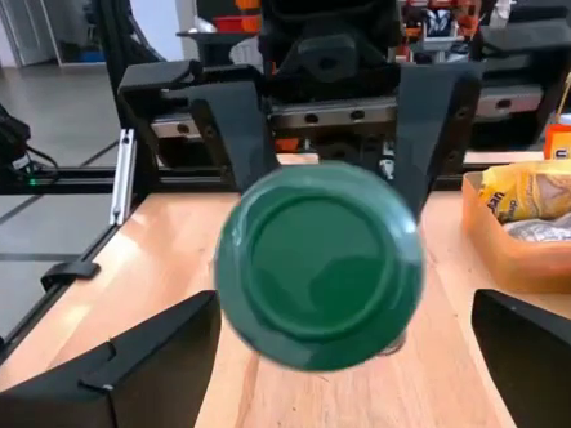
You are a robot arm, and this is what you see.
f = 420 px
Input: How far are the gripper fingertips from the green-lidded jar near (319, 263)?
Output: about 23mm
